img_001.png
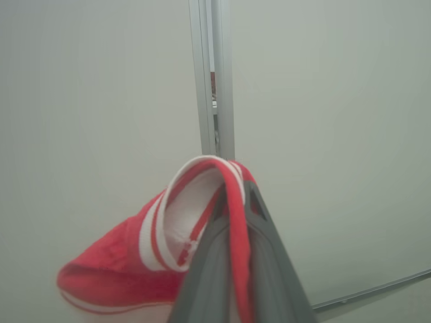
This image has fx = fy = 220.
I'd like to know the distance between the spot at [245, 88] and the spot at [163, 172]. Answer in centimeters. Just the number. 22.3
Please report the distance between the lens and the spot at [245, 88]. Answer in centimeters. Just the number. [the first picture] 40.9
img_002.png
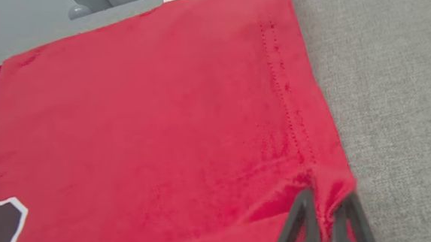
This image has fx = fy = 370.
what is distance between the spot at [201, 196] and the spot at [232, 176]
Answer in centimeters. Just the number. 1.4
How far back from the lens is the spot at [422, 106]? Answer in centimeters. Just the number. 13.1
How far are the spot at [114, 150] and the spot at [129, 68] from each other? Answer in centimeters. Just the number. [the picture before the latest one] 14.6
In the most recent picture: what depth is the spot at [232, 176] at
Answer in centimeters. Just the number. 14.4
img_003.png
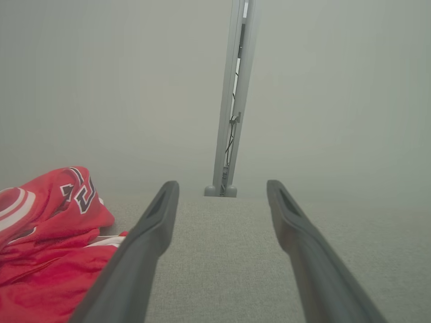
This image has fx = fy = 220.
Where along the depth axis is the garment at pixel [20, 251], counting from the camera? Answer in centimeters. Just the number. 20.8
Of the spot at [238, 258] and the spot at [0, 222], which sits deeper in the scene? spot at [238, 258]
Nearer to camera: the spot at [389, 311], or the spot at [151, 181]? spot at [389, 311]
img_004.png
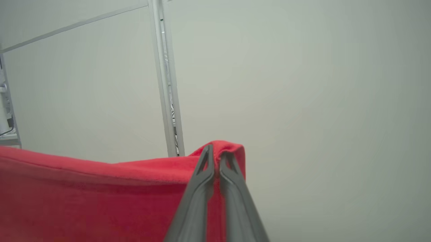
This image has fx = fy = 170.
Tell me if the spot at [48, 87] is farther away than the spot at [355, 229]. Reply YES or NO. YES.
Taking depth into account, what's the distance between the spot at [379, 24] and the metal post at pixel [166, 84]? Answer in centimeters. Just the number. 70.4
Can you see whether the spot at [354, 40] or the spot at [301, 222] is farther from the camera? spot at [301, 222]
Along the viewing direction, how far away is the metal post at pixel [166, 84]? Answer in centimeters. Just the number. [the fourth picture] 64.5
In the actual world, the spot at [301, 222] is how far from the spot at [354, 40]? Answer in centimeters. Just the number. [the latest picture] 64.5
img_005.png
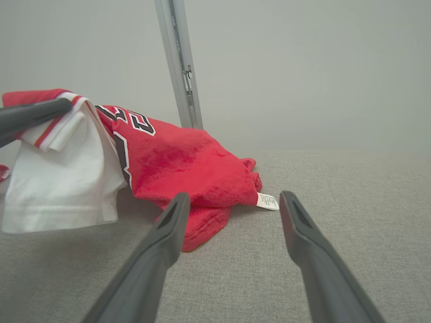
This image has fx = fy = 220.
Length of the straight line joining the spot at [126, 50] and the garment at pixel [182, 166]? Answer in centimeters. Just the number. 58.2
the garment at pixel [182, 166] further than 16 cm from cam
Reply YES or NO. YES.
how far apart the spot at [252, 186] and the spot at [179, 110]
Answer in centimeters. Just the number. 55.6
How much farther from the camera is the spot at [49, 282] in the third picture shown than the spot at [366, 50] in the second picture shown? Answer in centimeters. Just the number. 3.5
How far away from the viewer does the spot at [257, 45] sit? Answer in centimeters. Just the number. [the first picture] 38.3
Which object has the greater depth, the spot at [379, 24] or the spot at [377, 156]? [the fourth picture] spot at [377, 156]
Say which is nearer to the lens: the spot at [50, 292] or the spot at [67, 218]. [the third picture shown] spot at [50, 292]
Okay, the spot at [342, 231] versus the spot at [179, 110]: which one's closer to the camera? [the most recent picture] spot at [342, 231]
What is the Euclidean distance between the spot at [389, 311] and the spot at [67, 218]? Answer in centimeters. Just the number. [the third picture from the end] 38.3
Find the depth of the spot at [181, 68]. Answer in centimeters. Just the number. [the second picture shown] 20.2
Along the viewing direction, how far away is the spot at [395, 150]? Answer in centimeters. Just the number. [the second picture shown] 12.5
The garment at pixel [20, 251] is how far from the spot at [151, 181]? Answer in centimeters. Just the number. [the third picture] 53.8
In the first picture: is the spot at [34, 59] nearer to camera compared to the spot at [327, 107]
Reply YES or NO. YES.
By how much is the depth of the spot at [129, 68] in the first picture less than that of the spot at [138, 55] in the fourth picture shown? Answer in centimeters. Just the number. 25.7
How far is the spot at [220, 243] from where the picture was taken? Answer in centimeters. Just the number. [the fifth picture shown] 21.6
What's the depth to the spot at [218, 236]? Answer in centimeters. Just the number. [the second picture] 12.7
